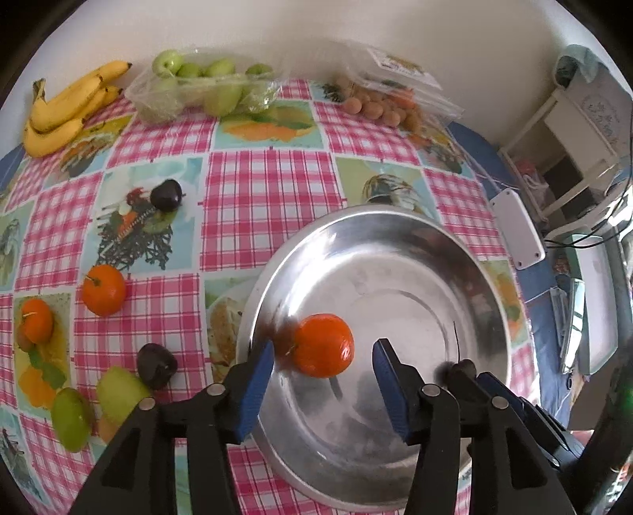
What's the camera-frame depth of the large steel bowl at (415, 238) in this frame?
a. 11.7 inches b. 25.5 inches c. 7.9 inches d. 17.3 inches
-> c. 7.9 inches
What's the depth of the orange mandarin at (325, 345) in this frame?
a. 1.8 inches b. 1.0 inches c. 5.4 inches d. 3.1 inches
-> c. 5.4 inches
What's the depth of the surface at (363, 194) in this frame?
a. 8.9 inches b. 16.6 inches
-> a. 8.9 inches
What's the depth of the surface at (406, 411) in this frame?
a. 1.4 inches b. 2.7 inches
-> b. 2.7 inches
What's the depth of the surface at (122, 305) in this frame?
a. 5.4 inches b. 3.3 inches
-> a. 5.4 inches
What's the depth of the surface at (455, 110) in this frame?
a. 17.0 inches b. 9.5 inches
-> b. 9.5 inches
